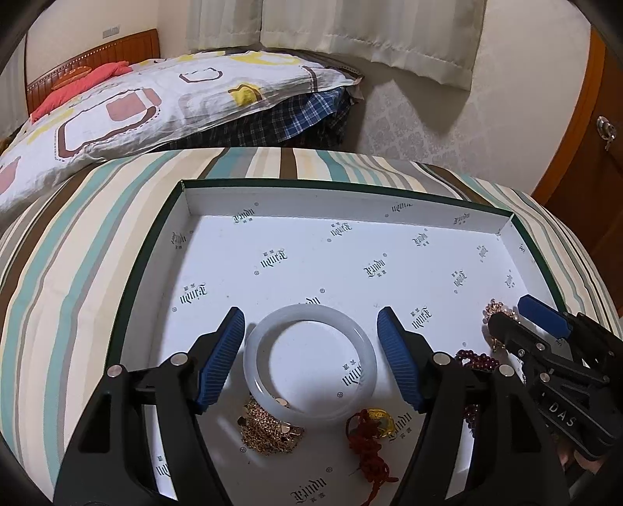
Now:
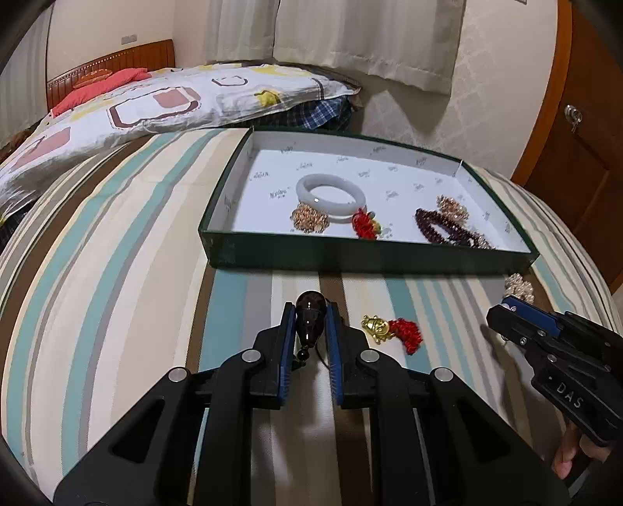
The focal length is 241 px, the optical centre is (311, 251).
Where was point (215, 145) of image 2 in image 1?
[144, 201]
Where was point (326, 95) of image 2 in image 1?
[320, 87]
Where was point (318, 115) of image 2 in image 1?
[310, 111]
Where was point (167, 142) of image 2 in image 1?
[99, 186]
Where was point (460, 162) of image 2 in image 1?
[510, 217]
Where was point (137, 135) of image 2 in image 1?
[79, 166]
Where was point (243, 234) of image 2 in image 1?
out of view
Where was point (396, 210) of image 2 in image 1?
hidden
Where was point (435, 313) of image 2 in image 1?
out of view
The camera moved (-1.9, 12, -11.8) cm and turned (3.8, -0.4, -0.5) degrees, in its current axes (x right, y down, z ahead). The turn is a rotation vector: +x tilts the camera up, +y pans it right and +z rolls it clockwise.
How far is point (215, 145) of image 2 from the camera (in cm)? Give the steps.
Match in image 1: (144, 201)
Lens distortion: too large to triangulate
Estimated depth ≈ 31.0 cm
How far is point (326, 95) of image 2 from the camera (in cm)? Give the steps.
Match in image 1: (320, 87)
Lens distortion: too large to triangulate
Estimated depth ≈ 75.4 cm
